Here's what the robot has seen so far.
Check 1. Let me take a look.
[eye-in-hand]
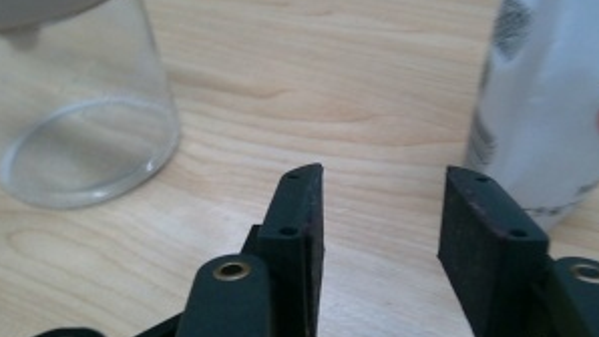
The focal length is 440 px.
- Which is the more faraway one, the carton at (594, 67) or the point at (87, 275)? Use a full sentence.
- As for the carton at (594, 67) and the point at (87, 275), the farther away is the point at (87, 275).
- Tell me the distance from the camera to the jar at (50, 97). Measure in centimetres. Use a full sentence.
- The range from the camera to the jar at (50, 97) is 15.3 centimetres.
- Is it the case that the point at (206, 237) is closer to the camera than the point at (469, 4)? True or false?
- true
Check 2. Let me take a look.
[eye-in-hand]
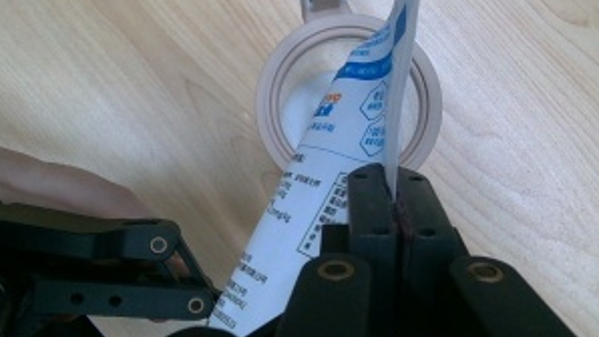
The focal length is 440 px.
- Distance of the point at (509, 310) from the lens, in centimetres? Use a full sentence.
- The point at (509, 310) sits 6.0 centimetres from the camera.
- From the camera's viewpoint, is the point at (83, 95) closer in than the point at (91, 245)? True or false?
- false
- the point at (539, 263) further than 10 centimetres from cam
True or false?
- true
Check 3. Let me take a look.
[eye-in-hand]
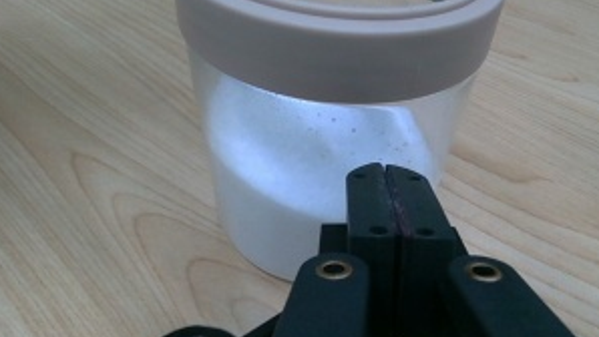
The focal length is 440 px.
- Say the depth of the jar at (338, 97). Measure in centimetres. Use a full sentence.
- The camera's distance to the jar at (338, 97) comes out to 8.8 centimetres.
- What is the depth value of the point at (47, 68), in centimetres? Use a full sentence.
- In this image, the depth of the point at (47, 68) is roughly 23.1 centimetres.
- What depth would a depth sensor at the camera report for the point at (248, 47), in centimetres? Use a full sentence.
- From the viewpoint of this photo, the point at (248, 47) is 8.7 centimetres away.
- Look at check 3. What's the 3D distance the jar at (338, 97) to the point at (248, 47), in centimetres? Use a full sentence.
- A straight line from the jar at (338, 97) to the point at (248, 47) would be 2.0 centimetres long.
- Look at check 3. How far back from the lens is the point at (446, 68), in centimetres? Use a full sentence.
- The camera sees the point at (446, 68) at a depth of 9.0 centimetres.
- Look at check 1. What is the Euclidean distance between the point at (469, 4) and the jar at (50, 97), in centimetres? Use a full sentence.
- The straight-line distance between the point at (469, 4) and the jar at (50, 97) is 27.6 centimetres.
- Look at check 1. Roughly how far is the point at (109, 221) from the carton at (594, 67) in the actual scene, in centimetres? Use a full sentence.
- The distance of the point at (109, 221) from the carton at (594, 67) is about 17.4 centimetres.
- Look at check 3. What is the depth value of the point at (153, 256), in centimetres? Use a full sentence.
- The camera's distance to the point at (153, 256) comes out to 15.3 centimetres.
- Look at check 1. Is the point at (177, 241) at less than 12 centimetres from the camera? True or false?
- false
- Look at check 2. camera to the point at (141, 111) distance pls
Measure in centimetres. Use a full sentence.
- Along the camera's viewing axis, the point at (141, 111) is 28.5 centimetres out.
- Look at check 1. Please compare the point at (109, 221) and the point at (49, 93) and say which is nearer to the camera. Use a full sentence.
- Depth-wise, of the point at (109, 221) and the point at (49, 93), the nearer is the point at (49, 93).
